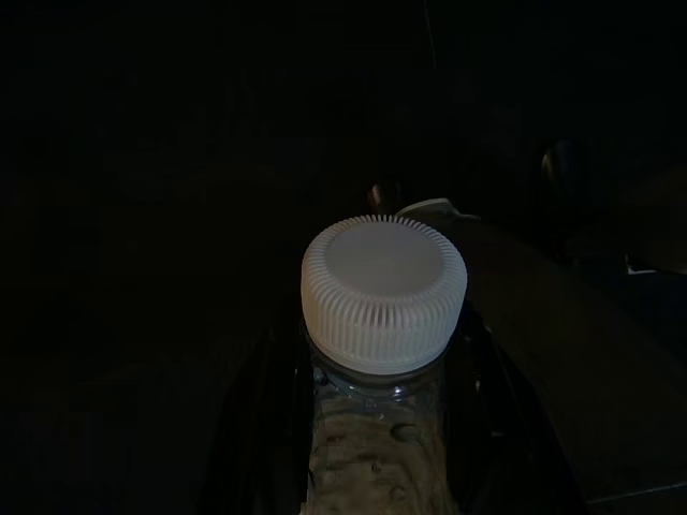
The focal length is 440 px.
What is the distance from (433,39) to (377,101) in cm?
10.6

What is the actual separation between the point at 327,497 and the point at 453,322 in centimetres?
4.2

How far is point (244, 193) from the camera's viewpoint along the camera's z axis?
601mm

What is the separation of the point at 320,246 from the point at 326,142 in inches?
20.91

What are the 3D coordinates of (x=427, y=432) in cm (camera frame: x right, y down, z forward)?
(1.5, 3.2, 7.9)

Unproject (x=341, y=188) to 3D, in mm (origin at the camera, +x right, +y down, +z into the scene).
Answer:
(-7, -92, 592)

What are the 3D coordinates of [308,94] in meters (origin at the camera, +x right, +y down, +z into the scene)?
(-0.051, -0.215, 0.582)

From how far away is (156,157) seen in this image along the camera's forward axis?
0.60 meters

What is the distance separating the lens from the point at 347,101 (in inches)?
22.83

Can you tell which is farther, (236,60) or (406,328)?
(236,60)

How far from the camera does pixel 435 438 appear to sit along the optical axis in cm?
7.9

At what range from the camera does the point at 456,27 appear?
0.56 m

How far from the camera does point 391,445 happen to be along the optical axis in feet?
0.26

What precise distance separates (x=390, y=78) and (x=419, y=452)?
564 millimetres

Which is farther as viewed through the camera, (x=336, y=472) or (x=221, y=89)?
(x=221, y=89)

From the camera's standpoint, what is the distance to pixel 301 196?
0.60 metres

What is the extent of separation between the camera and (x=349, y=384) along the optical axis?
7.7 cm

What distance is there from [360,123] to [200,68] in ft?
0.75

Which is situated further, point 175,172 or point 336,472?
point 175,172

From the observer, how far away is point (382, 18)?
56.3cm
